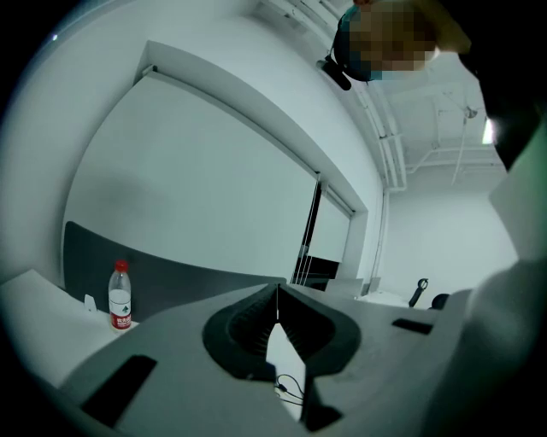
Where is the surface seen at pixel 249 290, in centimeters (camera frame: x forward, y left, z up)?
(9.1, 1.9, -5.6)

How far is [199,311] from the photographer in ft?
0.19

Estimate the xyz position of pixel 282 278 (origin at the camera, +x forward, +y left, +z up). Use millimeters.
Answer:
(507, -37, -252)

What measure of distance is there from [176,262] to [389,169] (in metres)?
2.64

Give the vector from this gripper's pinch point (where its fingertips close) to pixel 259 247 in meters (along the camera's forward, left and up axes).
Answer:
(0.535, 0.081, -0.098)

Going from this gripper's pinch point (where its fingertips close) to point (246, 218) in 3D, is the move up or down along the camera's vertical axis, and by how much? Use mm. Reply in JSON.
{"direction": "up", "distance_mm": 55}

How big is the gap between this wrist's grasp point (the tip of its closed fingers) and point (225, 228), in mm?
487

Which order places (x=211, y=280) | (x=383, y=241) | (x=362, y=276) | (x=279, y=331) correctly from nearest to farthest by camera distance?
(x=211, y=280) < (x=279, y=331) < (x=362, y=276) < (x=383, y=241)

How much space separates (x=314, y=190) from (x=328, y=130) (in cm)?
45.3

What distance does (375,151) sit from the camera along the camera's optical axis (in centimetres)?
143.1

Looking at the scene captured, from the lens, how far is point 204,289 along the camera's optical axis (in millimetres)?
338

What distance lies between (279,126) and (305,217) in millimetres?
574

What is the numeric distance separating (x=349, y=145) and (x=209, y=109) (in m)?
1.13

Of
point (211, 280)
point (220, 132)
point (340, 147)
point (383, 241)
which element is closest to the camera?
point (211, 280)

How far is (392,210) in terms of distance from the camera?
185.2 centimetres

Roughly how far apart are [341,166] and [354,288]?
40.87 inches

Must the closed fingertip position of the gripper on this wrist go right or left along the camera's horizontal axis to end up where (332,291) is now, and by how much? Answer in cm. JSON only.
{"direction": "right", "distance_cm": 36.8}

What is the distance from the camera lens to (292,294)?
0.277 ft

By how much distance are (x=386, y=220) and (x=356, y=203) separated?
1.30 meters

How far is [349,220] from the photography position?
53.42 inches

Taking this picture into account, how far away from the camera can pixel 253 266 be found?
0.63 meters

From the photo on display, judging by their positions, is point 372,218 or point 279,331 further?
point 372,218

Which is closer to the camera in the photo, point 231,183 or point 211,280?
point 211,280

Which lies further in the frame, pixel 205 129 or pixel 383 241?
pixel 383 241

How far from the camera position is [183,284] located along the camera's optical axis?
304mm

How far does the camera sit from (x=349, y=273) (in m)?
1.20

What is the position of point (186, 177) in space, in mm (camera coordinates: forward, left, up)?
(445, 346, 162)
